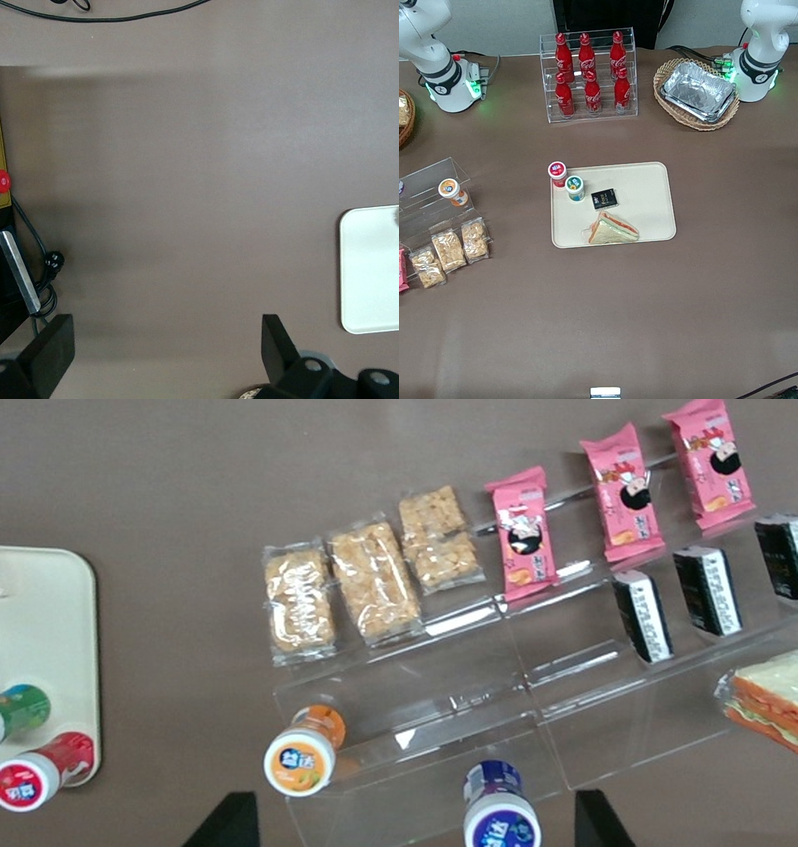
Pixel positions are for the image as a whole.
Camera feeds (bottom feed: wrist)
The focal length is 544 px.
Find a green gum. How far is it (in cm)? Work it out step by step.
Position in the image: (15, 711)
Endpoints: (25, 684), (25, 732)
Size in the image = 732 - 684 = 48 px
True size ≈ 5.1 cm
Depth = focal length · true size / size in the image = 544 · 5.1 / 48 = 57.8 cm
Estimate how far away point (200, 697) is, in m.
0.605
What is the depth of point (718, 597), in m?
0.458
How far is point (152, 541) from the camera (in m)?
0.581
